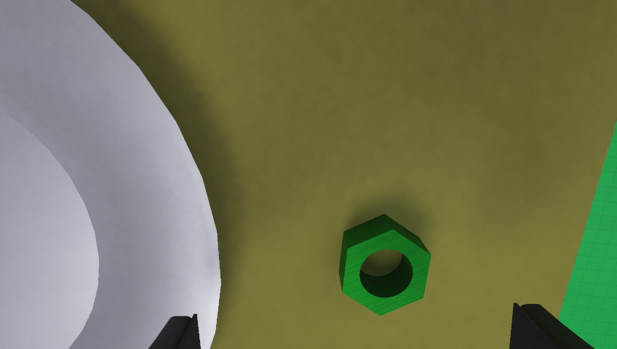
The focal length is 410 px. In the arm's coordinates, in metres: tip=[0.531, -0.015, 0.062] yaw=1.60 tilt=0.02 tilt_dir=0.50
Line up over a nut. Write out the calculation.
Nut: at (391, 283)
Where the gripper would land: (345, 287)
Gap right in the image: about 0.016 m
Gap up in the image: about -0.002 m
Image right, in the arm's axes = (cos(yaw), sin(yaw)) = (cos(1.60), sin(1.60)) = (-0.029, 1.000)
Image up, in the arm's axes = (-sin(yaw), cos(yaw)) = (-1.000, -0.029)
Move = gap right * image right + gap up * image up = 0.016 * (-0.029, 1.000) + (-0.002) * (-1.000, -0.029) = (0.002, 0.016) m
New position = tip + move = (0.531, -0.015) + (0.002, 0.016) = (0.533, 0.001) m
Distance to move = sqrt(0.002^2 + 0.016^2) = 0.016 m
Already lined up (within 0.02 m)? 0.016 < 0.02, so yes
